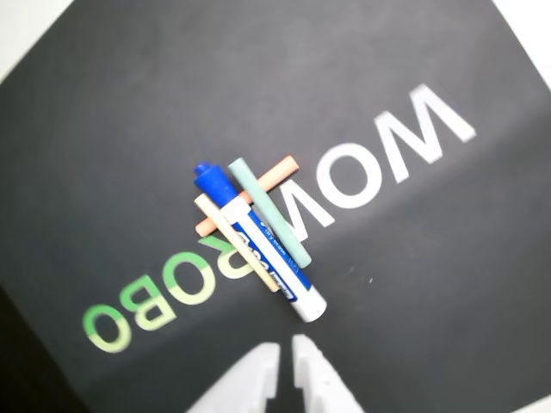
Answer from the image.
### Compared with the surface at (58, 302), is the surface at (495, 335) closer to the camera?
yep

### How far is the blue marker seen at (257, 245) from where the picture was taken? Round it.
18 centimeters

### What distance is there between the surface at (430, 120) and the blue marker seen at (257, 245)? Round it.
13 centimeters

